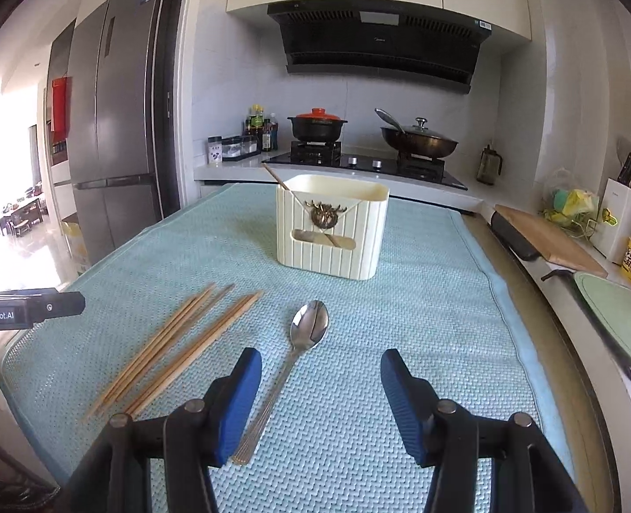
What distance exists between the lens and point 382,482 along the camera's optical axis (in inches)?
5.91

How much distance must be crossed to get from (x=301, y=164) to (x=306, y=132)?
0.192 metres

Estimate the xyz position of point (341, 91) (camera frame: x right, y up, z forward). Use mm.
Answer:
(123, 829, 1177)

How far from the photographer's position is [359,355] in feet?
0.900

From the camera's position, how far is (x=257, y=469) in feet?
0.517

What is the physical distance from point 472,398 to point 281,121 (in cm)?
143.1

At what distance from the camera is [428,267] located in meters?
0.436

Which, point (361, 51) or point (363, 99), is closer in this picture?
point (361, 51)

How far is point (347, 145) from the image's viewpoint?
4.264ft

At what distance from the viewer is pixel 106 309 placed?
0.307 m

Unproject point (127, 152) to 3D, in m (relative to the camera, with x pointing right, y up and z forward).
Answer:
(-0.794, 0.463, 0.890)

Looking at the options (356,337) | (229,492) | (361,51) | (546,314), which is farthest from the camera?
(361,51)

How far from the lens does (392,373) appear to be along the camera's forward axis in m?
0.098

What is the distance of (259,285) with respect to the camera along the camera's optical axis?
1.249ft

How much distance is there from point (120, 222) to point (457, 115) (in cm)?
172.9

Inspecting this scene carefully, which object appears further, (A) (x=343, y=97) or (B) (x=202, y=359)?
(A) (x=343, y=97)

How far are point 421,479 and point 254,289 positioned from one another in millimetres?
311
